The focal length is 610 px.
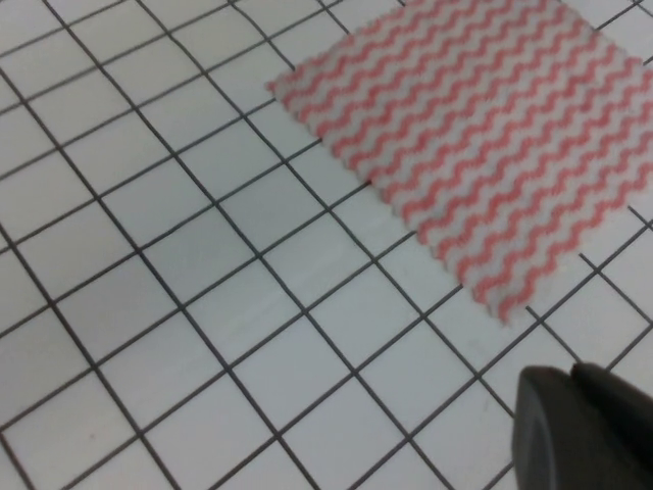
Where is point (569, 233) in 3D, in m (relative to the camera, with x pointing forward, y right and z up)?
(0.353, 0.141, 0.011)

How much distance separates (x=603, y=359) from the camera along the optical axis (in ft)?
1.064

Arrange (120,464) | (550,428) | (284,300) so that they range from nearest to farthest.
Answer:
1. (550,428)
2. (120,464)
3. (284,300)

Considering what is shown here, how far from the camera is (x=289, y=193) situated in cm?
35.3

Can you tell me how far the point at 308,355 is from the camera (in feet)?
1.021

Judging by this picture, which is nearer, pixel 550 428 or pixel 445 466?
pixel 550 428

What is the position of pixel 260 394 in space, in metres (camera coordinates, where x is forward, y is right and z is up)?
(0.301, -0.030, -0.069)

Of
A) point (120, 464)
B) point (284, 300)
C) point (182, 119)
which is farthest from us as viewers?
point (182, 119)

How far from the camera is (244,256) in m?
0.333

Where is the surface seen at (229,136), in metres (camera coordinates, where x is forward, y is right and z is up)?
(0.368, -0.056, 0.070)

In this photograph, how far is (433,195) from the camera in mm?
357

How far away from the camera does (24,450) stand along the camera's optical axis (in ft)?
0.929

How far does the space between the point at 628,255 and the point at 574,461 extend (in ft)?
1.007

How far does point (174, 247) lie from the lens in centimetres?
33.3

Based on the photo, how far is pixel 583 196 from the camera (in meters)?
0.365

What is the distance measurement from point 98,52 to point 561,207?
0.298 m

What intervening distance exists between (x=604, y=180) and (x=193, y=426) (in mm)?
273

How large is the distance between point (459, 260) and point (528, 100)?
12.8 centimetres

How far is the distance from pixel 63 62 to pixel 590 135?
12.97 inches

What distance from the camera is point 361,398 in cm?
30.4

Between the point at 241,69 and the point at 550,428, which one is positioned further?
the point at 241,69

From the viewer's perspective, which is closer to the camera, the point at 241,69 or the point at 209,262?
the point at 209,262

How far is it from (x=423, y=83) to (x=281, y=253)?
5.94 inches
